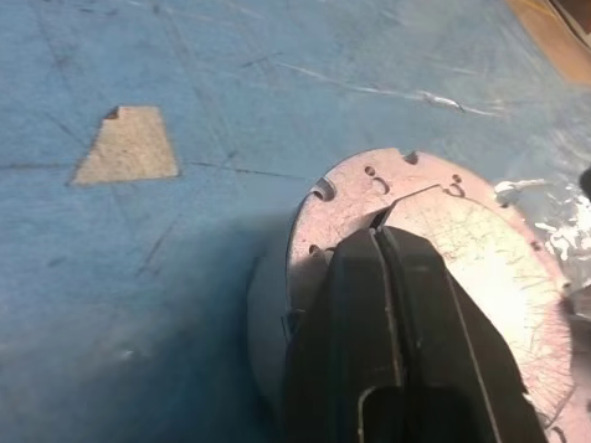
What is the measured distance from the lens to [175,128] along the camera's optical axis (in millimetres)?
146

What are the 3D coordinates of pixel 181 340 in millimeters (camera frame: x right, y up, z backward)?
(-25, -27, -112)

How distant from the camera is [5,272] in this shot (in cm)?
9.8

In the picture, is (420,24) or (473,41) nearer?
(420,24)

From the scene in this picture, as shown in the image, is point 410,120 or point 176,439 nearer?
point 176,439

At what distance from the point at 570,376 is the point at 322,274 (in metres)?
0.070

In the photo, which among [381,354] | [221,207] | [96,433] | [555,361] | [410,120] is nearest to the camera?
[381,354]

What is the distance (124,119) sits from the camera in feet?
0.448

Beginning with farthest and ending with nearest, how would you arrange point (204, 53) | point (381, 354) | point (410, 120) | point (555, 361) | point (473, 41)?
1. point (473, 41)
2. point (410, 120)
3. point (204, 53)
4. point (555, 361)
5. point (381, 354)

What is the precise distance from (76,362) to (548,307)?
0.116 meters

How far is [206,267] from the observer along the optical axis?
126 mm

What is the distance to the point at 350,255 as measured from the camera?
0.273 feet

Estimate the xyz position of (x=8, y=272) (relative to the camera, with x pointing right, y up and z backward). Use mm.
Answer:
(-56, -10, -99)

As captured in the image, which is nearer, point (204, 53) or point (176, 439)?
point (176, 439)

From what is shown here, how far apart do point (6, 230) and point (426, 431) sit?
0.293ft

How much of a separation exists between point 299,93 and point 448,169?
0.077 metres

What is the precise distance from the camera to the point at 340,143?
19.4 centimetres

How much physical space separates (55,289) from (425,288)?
74 millimetres

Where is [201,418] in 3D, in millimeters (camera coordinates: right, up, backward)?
(-20, -42, -105)

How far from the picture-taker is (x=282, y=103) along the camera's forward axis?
0.185 meters

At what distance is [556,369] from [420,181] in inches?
2.33

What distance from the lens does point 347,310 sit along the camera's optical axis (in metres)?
0.069

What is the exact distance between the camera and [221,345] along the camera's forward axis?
0.383 feet
